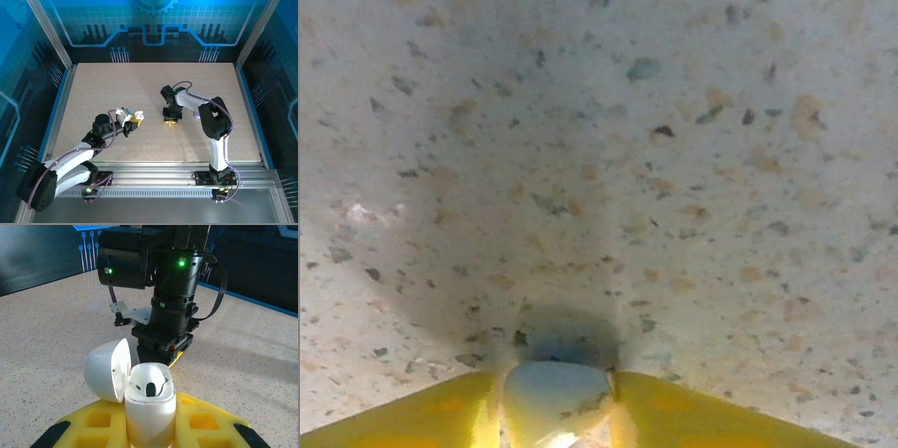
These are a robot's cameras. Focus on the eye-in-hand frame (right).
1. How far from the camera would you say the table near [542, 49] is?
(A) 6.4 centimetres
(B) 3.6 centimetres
(A)
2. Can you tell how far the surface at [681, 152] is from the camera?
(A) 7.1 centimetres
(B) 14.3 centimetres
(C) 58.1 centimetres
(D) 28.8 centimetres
(A)
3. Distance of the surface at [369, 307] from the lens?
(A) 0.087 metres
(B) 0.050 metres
(A)
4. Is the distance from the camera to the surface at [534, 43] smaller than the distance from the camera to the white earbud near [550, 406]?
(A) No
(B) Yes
(B)
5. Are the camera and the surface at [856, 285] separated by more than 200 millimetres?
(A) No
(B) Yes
(A)
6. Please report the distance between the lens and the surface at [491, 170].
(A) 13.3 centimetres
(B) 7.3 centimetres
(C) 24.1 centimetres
(B)
